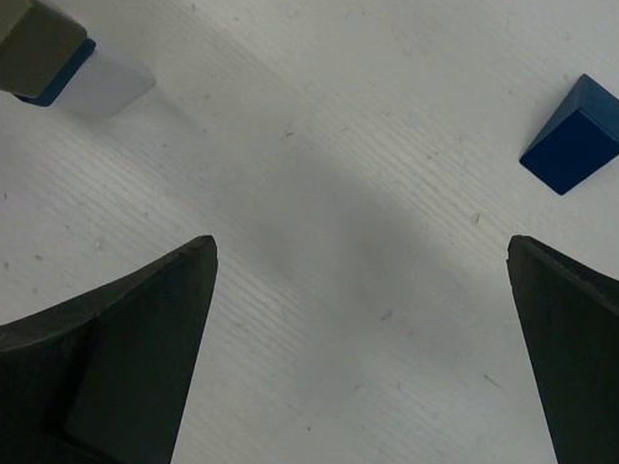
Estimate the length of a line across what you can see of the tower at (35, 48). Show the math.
Physical span ≈ 2.9 cm
Edge pixels: (8, 90), (60, 12)
Span in the image = √((60 - 8)² + (90 - 12)²) = 94 px
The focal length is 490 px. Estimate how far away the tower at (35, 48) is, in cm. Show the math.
Depth = focal length · physical span / span in the image = 490 · 2.9 / 94 = 15.1 cm
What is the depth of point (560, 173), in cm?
23.7
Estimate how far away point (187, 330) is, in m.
0.12
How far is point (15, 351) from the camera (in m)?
0.07
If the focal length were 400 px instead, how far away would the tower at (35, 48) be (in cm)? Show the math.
Depth = focal length · physical span / span in the image = 400 · 2.9 / 94 = 12.3 cm
